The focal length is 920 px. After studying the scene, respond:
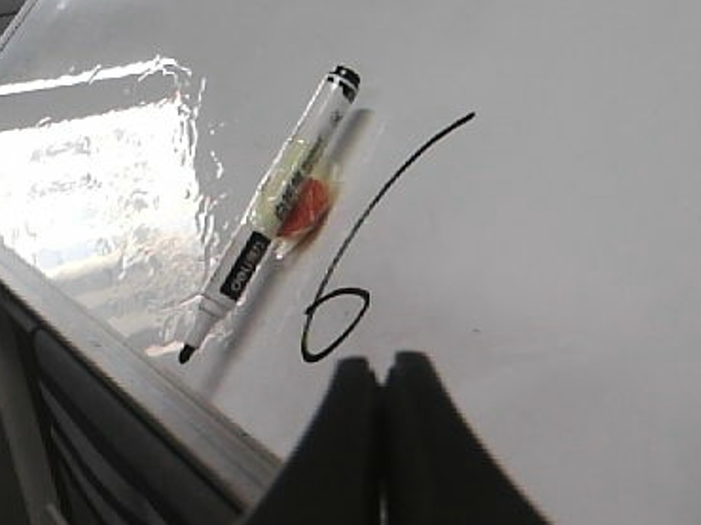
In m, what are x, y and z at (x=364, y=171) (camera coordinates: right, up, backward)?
(0.006, 0.038, -0.383)

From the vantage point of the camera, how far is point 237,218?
43.7cm

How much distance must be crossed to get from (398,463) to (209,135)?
0.429m

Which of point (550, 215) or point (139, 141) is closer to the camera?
point (550, 215)

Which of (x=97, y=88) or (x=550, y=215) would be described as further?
(x=97, y=88)

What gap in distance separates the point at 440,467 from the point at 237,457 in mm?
269

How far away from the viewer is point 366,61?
42.6 cm

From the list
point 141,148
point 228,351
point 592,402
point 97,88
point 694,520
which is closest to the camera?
point 694,520

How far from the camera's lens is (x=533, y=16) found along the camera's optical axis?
0.355 meters

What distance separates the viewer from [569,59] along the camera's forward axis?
0.328m

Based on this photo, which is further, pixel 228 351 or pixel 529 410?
pixel 228 351

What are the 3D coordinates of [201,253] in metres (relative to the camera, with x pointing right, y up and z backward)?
(-0.071, 0.005, -0.444)

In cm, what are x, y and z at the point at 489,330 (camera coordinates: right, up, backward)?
(4.4, -2.1, -29.4)

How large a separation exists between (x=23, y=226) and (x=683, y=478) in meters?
0.501

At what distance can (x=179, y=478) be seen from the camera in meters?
0.380

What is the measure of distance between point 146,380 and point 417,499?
0.349 m

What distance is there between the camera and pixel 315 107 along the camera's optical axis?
1.263ft

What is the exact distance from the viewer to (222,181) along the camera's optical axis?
18.33 inches

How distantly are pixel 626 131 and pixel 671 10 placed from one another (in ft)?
0.159

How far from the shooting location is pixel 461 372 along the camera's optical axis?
294mm

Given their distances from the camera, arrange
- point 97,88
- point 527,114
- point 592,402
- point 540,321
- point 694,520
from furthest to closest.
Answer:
point 97,88 > point 527,114 > point 540,321 > point 592,402 > point 694,520

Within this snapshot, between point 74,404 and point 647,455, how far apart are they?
0.356 metres

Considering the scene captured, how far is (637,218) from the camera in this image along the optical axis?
0.900 feet
